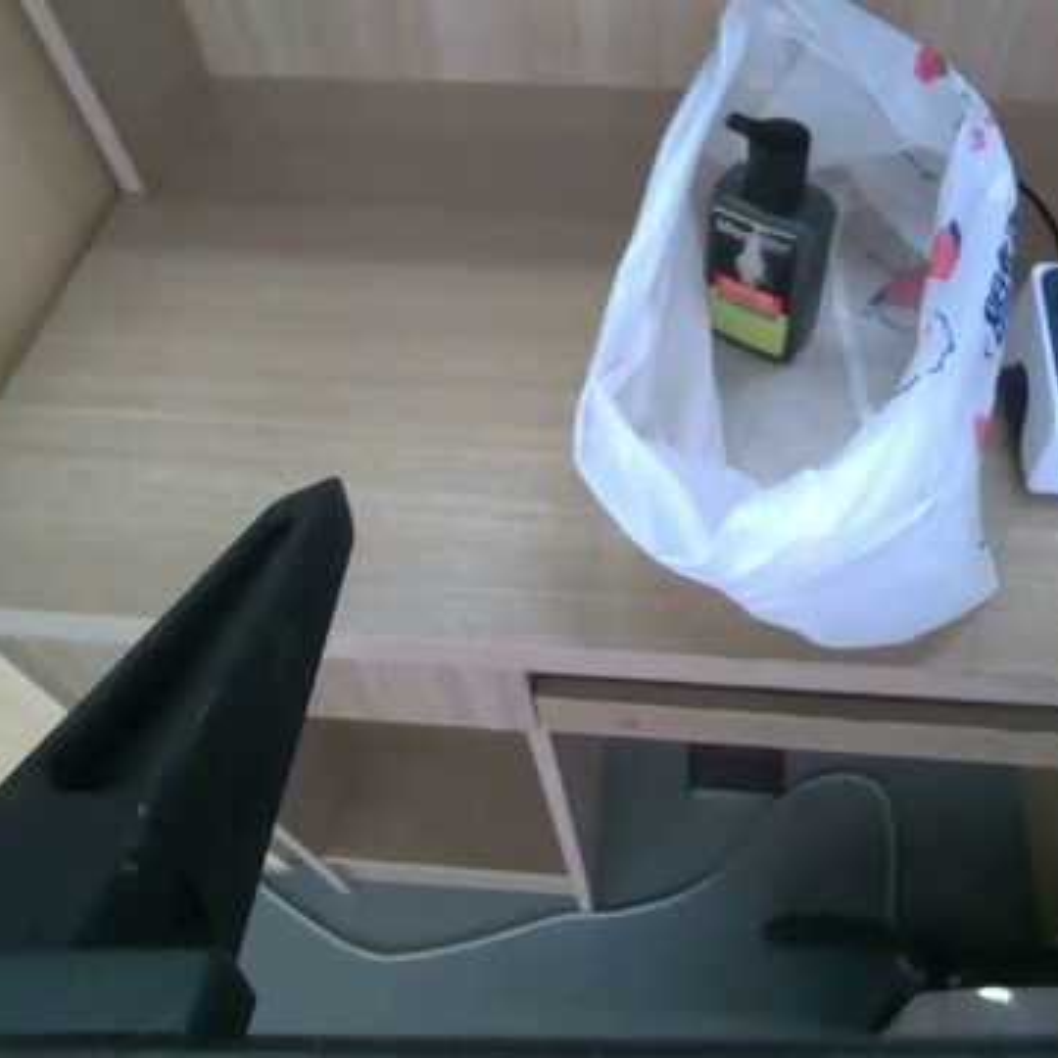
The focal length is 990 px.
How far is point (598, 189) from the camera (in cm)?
63.9
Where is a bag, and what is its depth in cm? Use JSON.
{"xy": [803, 436], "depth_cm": 51.5}
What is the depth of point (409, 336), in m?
0.566
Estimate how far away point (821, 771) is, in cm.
112.8
